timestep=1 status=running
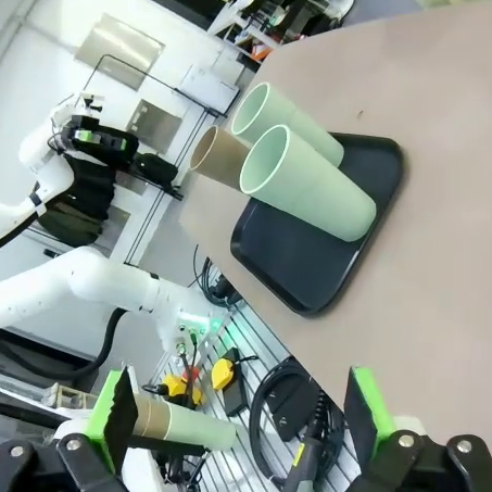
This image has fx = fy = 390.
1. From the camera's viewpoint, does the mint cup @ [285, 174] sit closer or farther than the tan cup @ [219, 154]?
closer
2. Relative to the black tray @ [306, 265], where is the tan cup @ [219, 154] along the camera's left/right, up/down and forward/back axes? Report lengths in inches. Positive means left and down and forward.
[4.9, -6.8, 1.9]
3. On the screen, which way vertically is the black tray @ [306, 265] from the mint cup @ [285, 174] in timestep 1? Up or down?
down
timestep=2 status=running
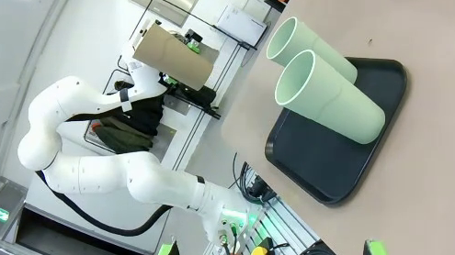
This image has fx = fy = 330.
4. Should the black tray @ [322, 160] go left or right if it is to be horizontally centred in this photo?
left
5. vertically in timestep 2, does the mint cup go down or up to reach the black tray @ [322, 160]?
down
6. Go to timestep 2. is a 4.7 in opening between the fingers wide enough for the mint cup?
Yes.
